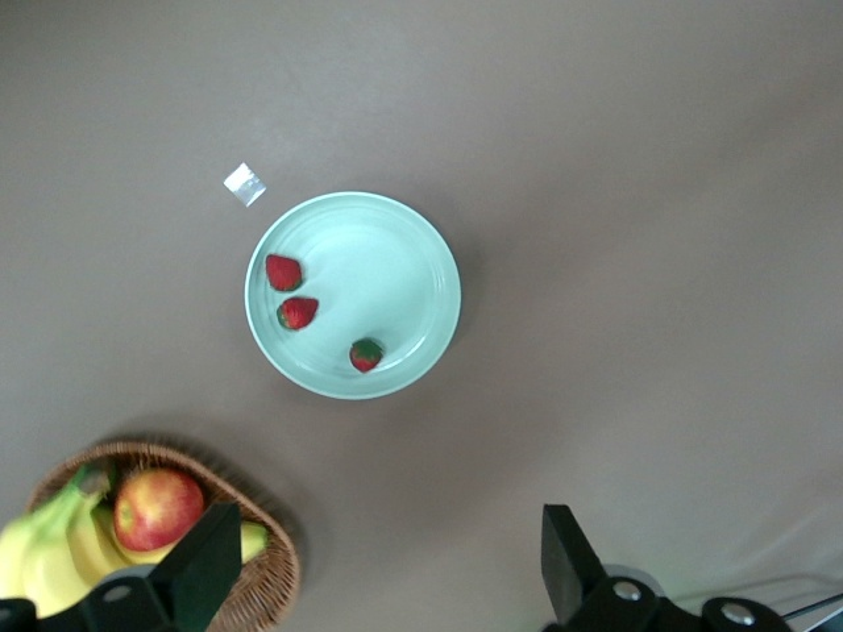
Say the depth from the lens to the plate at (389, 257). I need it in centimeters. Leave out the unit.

48.9

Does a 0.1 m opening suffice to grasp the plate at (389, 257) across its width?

no

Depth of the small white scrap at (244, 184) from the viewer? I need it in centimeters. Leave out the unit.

46.0

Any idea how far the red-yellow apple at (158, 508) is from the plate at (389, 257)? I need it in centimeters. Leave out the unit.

31.0

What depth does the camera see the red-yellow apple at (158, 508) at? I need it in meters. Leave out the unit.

0.456

